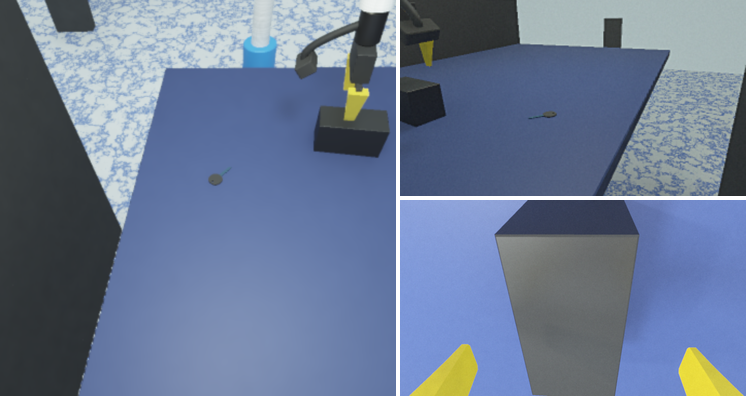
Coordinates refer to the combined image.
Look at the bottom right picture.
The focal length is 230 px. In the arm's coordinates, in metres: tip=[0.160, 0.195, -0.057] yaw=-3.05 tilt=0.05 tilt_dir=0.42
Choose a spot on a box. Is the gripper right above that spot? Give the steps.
Box: at (570, 291)
Going straight down, the gripper lands at: (580, 318)
Error right in the picture: about -0.004 m
Error up in the picture: about 0.017 m
Picture right, in the arm's axes = (cos(yaw), sin(yaw)) = (cos(-3.05), sin(-3.05)) = (-0.996, -0.091)
Picture up, in the arm's axes = (-sin(yaw), cos(yaw)) = (0.091, -0.996)
Move = error right * picture right + error up * picture up = -0.004 * (-0.996, -0.091) + 0.017 * (0.091, -0.996) = (0.006, -0.017) m
New position = tip + move = (0.160, 0.195) + (0.006, -0.017) = (0.166, 0.178) m
Distance to move = sqrt(0.006^2 + (-0.017)^2) = 0.018 m
Lined up (within 0.02 m)? 0.018 < 0.02, so yes
